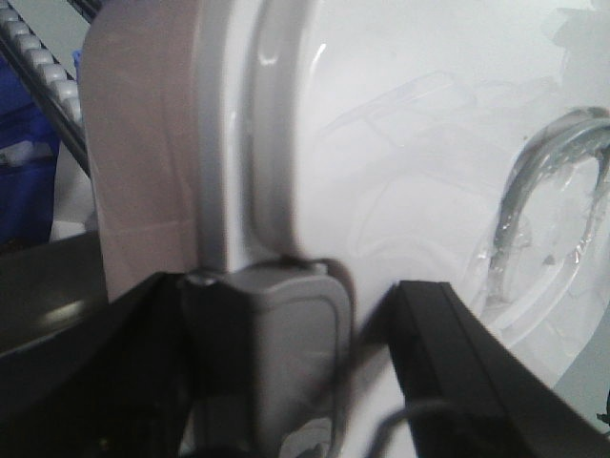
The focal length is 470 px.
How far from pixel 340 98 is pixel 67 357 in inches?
2.54

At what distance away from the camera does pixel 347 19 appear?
3.44 inches

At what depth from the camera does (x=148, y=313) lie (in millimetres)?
88

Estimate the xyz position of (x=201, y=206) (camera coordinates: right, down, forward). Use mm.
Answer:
(-18, 0, 92)

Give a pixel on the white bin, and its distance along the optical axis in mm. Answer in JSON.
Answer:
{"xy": [400, 143], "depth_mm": 105}

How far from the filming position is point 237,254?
0.307 feet

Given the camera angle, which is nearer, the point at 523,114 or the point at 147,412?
the point at 147,412

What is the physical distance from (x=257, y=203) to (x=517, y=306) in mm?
141

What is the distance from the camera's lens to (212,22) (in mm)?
84

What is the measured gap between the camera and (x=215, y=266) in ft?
0.31

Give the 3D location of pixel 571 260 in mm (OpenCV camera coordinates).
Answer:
(118, 22, 201)

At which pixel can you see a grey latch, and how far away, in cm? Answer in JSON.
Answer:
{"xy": [291, 354], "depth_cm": 9.1}

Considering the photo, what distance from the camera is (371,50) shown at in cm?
9.3

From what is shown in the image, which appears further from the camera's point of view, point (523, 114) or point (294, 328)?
point (523, 114)

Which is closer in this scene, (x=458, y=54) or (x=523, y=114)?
(x=458, y=54)

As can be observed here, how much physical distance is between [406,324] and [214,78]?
0.06 m

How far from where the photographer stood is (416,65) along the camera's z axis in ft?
0.33

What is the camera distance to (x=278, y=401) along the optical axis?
9.4 centimetres
